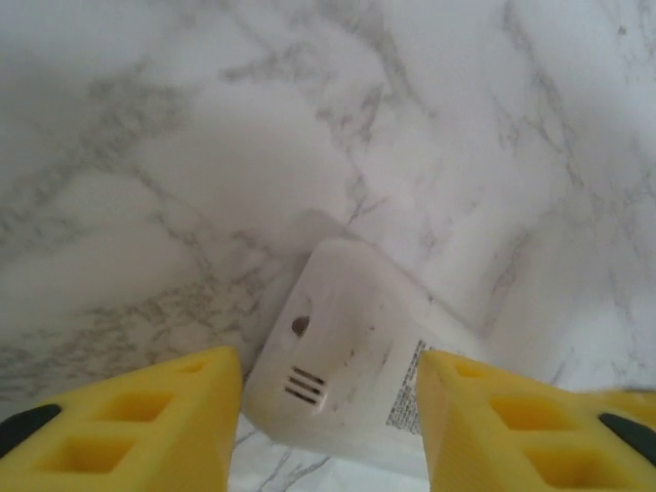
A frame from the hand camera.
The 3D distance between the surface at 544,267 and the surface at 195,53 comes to 19.9cm.
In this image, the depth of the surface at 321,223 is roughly 11.3cm.
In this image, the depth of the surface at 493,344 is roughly 18.5cm.
